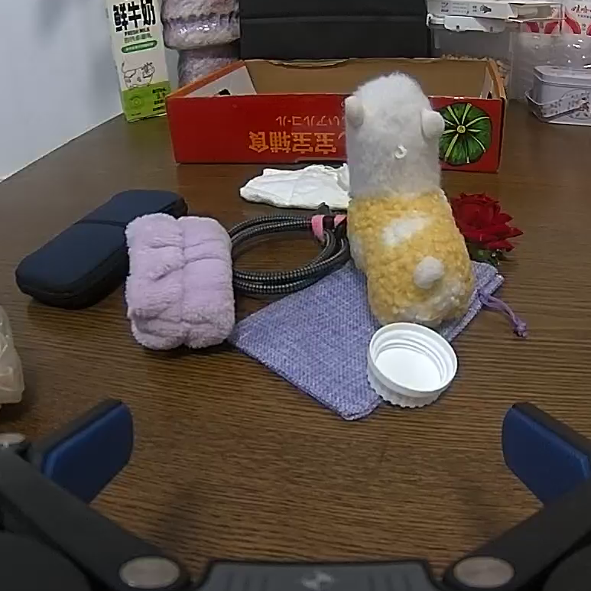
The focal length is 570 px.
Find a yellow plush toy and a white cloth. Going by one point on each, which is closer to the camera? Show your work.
Yellow plush toy: pixel (409, 249), depth ≈ 26.5 cm
White cloth: pixel (307, 187), depth ≈ 45.8 cm
Depths: 26.5 < 45.8
Closer: yellow plush toy
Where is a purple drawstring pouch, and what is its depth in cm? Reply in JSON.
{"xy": [324, 363], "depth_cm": 27.5}
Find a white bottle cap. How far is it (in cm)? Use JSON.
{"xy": [414, 363], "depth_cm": 24.9}
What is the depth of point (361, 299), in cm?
32.7
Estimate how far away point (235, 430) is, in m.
0.244
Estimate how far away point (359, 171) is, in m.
0.297
